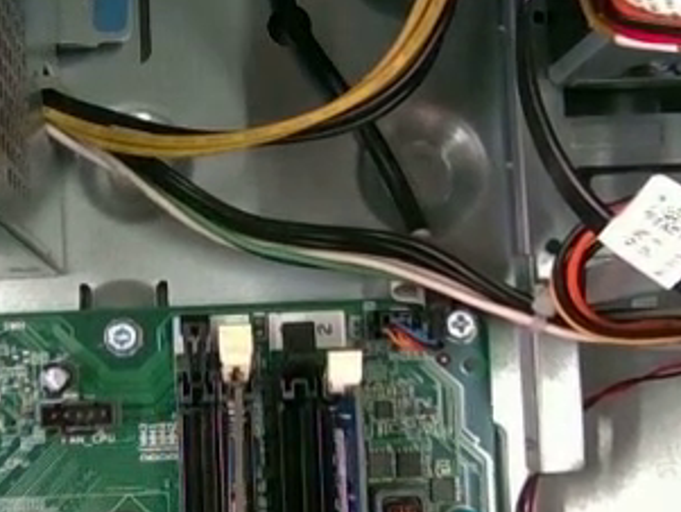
Can you tell how far pixel (64, 35) is from the camera?
Around 206 millimetres
Estimate the camera's range to pixel (630, 411).
Around 219 millimetres
Is pixel (145, 413) nearer to the camera than pixel (476, 118), or the other way round?
Pixel (145, 413)
Work out which of pixel (408, 202) and pixel (627, 35) is closer to the camera.
Pixel (627, 35)
